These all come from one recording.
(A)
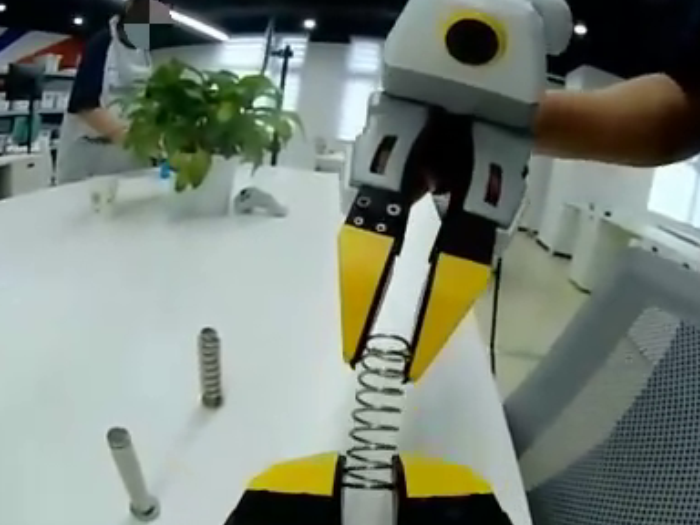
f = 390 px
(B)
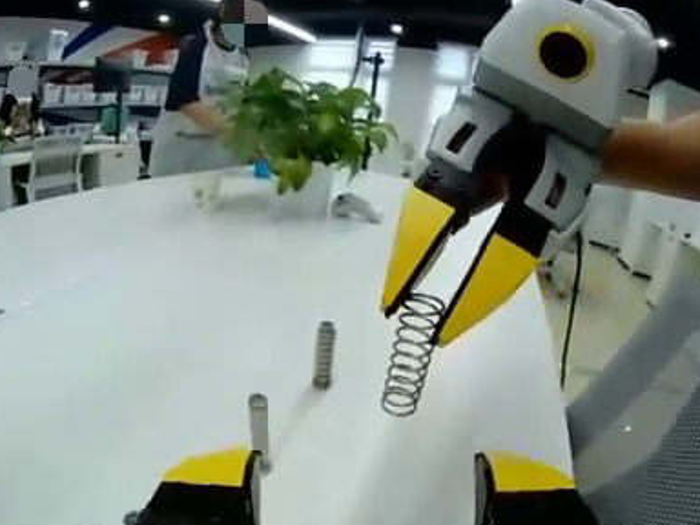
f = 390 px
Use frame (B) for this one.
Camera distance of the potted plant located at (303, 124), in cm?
approx. 77.2 cm

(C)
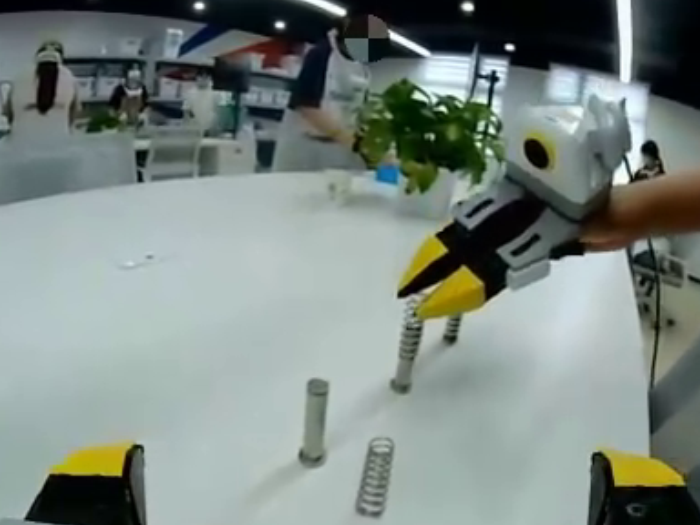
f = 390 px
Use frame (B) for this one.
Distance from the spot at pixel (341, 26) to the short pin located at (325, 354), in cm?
approx. 544.8 cm

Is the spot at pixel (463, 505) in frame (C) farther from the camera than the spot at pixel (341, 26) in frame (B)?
no

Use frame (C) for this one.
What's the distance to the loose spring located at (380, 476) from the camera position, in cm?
approx. 19.3 cm

